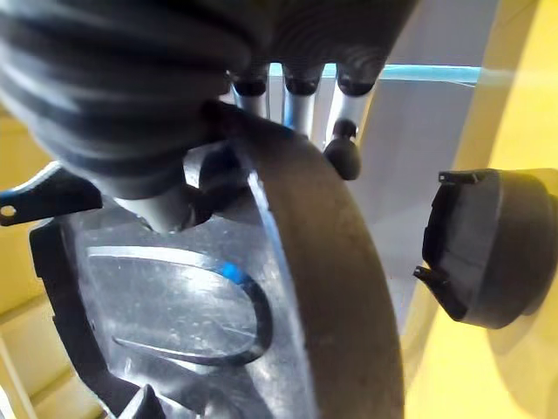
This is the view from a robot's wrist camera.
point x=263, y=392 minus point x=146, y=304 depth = -3 cm
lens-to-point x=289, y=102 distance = 13 cm
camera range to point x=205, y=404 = 21 cm
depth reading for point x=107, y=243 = 21 cm
